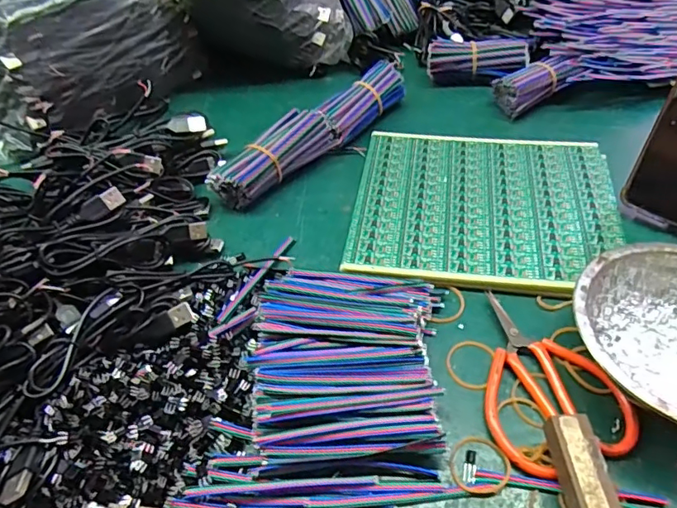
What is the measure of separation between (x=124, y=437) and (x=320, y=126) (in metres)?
0.280

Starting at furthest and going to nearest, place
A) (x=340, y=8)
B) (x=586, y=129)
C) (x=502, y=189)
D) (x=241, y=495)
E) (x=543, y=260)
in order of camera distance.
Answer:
(x=340, y=8)
(x=586, y=129)
(x=502, y=189)
(x=543, y=260)
(x=241, y=495)

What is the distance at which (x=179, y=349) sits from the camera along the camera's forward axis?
32.5 centimetres

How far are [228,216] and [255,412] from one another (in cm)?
19.2

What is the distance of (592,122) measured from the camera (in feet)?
1.562

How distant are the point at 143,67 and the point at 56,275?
0.870 ft

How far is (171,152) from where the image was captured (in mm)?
437

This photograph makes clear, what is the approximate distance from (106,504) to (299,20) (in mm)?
440

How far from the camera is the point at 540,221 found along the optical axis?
1.259 ft

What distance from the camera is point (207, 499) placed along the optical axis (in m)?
0.272

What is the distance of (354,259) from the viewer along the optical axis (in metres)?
0.373

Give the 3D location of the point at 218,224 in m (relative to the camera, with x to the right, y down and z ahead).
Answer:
(-0.095, -0.023, 0.424)

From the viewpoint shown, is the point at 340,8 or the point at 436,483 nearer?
the point at 436,483

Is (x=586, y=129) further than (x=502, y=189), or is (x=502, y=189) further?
(x=586, y=129)

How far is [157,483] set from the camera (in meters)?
0.275

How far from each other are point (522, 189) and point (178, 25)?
365mm

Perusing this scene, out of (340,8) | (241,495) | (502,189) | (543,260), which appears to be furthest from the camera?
(340,8)

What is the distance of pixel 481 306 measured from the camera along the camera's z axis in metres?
0.348

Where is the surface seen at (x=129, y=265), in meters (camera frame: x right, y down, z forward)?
(-0.139, 0.008, 0.356)

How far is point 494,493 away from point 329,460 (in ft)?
0.289

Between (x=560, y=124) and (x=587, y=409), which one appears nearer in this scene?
(x=587, y=409)

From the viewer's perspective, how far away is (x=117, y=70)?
49.9 cm

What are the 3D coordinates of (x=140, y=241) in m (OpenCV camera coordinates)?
(-0.134, -0.009, 0.360)
